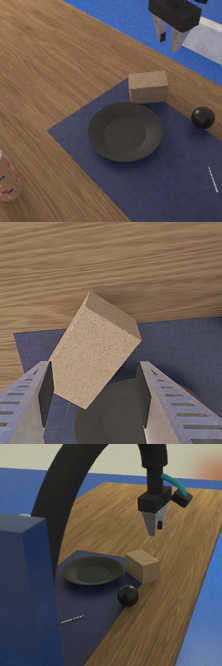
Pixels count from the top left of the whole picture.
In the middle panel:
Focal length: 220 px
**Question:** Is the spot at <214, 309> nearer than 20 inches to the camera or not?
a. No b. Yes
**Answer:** b

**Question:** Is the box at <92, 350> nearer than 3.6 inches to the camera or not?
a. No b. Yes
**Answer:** a

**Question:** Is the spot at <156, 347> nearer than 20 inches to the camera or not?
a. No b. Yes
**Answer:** b

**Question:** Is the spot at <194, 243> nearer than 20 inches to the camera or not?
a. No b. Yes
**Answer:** b

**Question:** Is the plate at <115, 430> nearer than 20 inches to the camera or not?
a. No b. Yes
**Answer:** b

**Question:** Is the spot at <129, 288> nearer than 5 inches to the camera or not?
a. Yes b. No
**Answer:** b

